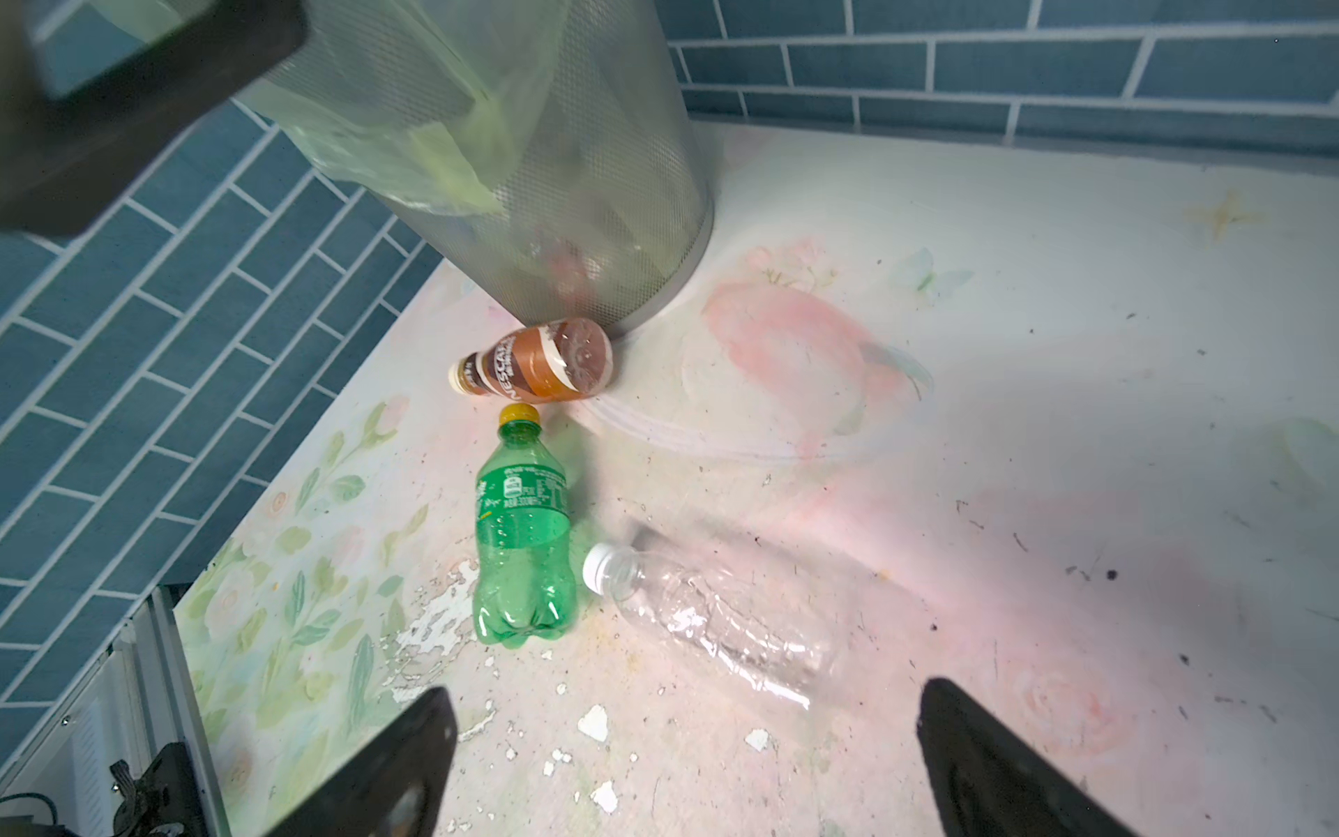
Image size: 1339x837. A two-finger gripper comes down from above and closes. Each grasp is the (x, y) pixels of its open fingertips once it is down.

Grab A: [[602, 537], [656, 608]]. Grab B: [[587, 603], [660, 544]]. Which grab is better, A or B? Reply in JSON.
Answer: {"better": "A", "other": "blocked"}

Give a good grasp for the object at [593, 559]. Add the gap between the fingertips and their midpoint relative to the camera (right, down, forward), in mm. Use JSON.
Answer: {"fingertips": [[609, 528], [638, 631]], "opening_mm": 69, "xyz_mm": [-38, 85, 310]}

